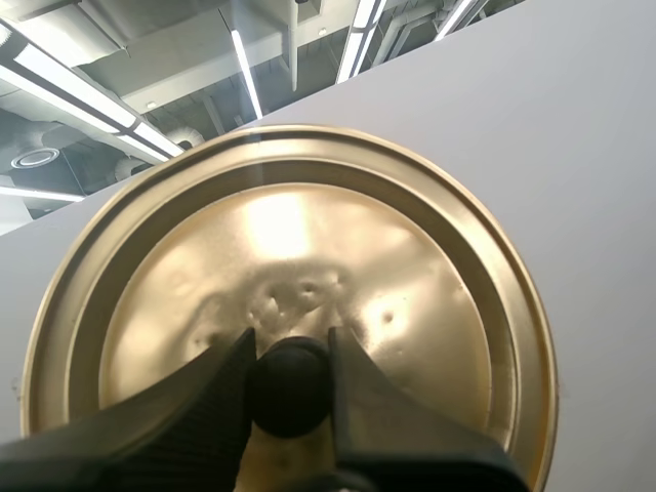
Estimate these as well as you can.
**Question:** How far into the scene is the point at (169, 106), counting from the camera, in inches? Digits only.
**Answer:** 97.6

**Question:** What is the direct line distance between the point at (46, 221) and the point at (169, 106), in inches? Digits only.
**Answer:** 93.6

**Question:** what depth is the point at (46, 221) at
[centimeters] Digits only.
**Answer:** 38.9

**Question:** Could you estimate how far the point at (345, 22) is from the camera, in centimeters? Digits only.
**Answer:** 237.3

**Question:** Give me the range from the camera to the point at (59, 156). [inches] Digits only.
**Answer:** 83.3

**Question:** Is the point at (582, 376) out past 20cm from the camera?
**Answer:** Yes

